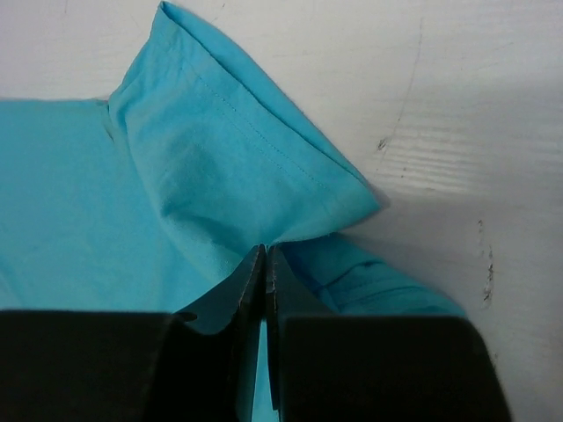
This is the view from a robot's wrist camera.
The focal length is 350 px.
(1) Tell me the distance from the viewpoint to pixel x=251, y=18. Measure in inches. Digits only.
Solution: 7
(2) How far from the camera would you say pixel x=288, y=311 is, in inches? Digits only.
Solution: 3
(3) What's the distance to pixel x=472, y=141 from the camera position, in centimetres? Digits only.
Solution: 13
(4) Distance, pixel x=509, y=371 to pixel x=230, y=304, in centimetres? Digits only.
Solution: 12
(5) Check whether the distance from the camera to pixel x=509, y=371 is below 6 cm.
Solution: no
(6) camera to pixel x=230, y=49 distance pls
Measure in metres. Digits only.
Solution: 0.18
